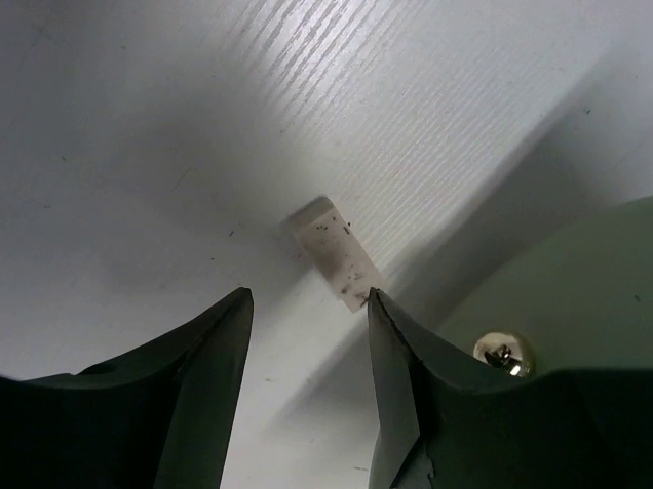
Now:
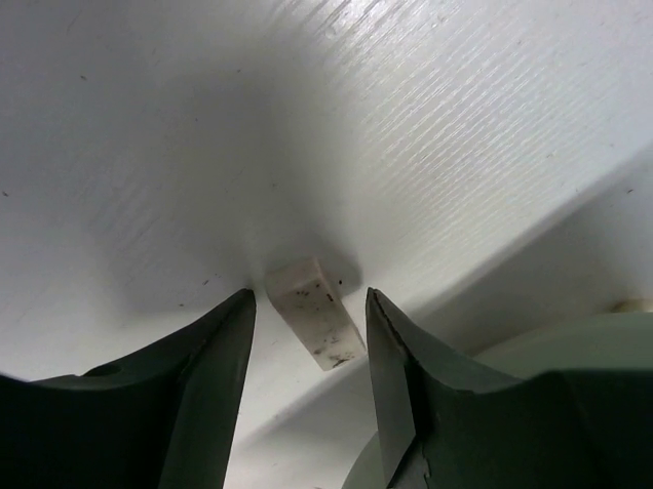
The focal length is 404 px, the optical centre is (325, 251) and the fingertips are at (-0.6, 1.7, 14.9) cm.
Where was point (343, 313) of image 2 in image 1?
[360, 245]
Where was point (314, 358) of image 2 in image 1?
[341, 298]
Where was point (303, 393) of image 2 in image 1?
[333, 347]
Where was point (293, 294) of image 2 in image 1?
[313, 229]
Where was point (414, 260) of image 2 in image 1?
[411, 196]
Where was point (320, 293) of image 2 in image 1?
[337, 226]
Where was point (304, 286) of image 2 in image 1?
[322, 220]
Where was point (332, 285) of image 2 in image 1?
[346, 219]
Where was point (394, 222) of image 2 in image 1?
[388, 159]
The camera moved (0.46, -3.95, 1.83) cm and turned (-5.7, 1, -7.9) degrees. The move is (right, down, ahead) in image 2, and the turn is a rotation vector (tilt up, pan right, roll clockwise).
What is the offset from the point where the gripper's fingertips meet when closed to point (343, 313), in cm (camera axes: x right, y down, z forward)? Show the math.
Match in image 1: (360, 245)
Lens distortion: small
Without the rotation = (360, 245) rotated by (5.7, -1, 7.9) degrees = (356, 209)
Parallax in y = 209 - 313 = -104 px
Pixels from centre = 209 - 251 = -42 px
Depth = (focal length * move down - pixels from centre * move ahead) / parallax = (404 * (-3.95) - (-42) * 1.83) / (-104) = (-1595.8 - (-76.86)) / (-104) = -1518.94 / (-104) = 14.6 cm
Right of the camera = (x - centre x) * depth / focal length = (343 - 325) * 14.6 / 404 = 0.7 cm
Down from the camera = (y - centre y) * depth / focal length = (313 - 251) * 14.6 / 404 = 2.2 cm
Offset = (right, down, depth) - fingertips = (0.7, 2.2, 14.6) - (-0.6, 1.7, 14.9) = (1.3, 0.5, -0.3) cm
Between the fingers? yes
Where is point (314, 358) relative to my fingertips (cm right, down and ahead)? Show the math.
Match in image 1: (341, 298)
Lens distortion: small
Without the rotation = (341, 298) rotated by (5.7, -1, 7.9) degrees = (330, 259)
Parallax in y = 259 - 358 = -99 px
Pixels from centre = 259 - 251 = 8 px
Depth = (focal length * move down - pixels from centre * move ahead) / parallax = (404 * (-3.95) - 8 * 1.83) / (-99) = (-1595.8 - 14.64) / (-99) = -1610.44 / (-99) = 16.3 cm
Right of the camera = (x - centre x) * depth / focal length = (314 - 325) * 16.3 / 404 = -0.4 cm
Down from the camera = (y - centre y) * depth / focal length = (358 - 251) * 16.3 / 404 = 4.3 cm
Offset = (right, down, depth) - fingertips = (-0.4, 4.3, 16.3) - (-0.6, 1.7, 14.9) = (0.2, 2.6, 1.4) cm
Between the fingers? no
